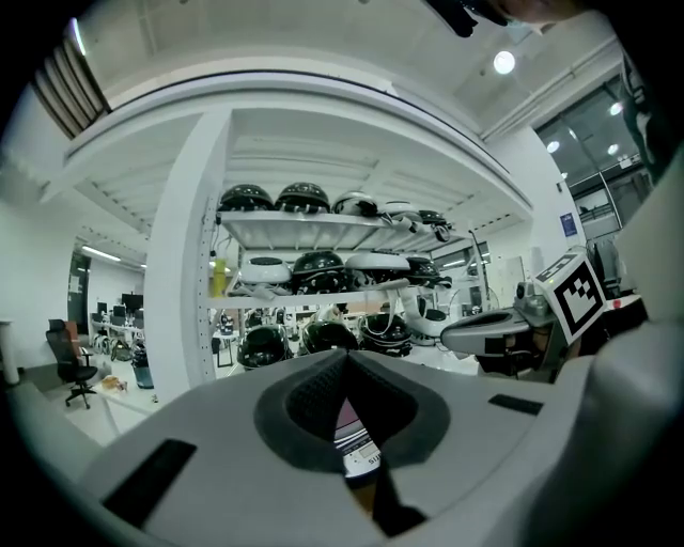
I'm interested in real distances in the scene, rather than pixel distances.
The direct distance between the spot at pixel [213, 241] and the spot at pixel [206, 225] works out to 9.2 centimeters.
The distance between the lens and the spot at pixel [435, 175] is 181.8 centimeters.
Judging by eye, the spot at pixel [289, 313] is 477.1 centimeters from the camera.
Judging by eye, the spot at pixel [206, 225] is 63.1 centimeters from the camera.
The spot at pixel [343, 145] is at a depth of 139.2 centimeters.
